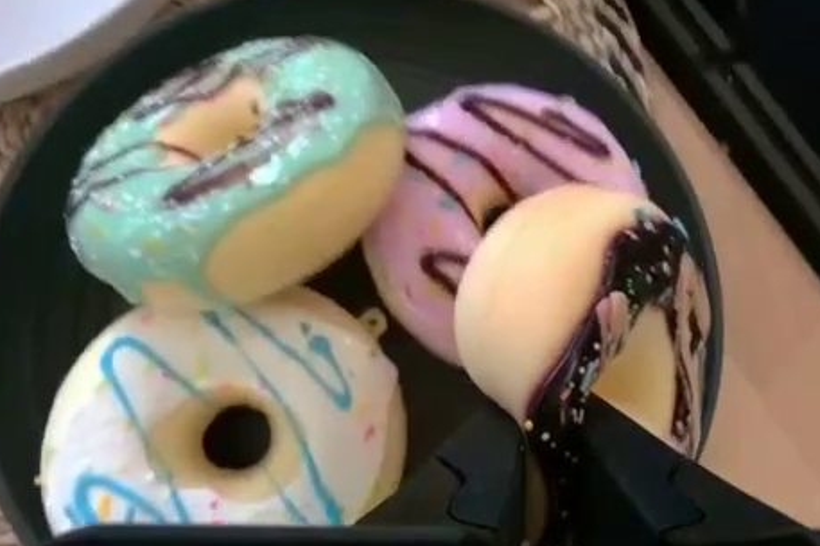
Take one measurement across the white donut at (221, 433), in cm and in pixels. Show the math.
Real size ≈ 8.1 cm
Opposite edges: (52, 414), (400, 403)
Size in pixels = √((400 − 52)² + (414 − 403)²) = 348 px
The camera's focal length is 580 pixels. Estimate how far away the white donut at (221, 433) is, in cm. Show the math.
Depth = focal length × real size ÷ size in pixels = 580 × 8.1 ÷ 348 = 13.5 cm
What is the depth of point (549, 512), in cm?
8.8
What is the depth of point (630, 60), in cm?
22.0
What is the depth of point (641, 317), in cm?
10.2
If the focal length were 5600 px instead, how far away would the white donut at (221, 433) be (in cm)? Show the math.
Depth = focal length × real size ÷ size in pixels = 5600 × 8.1 ÷ 348 = 130.3 cm
